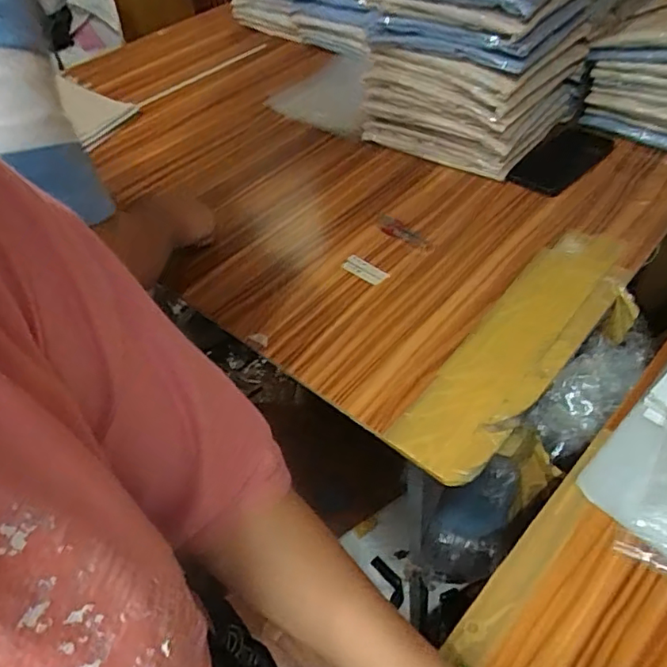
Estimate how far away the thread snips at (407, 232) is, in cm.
75.3
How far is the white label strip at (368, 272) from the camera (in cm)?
70.9
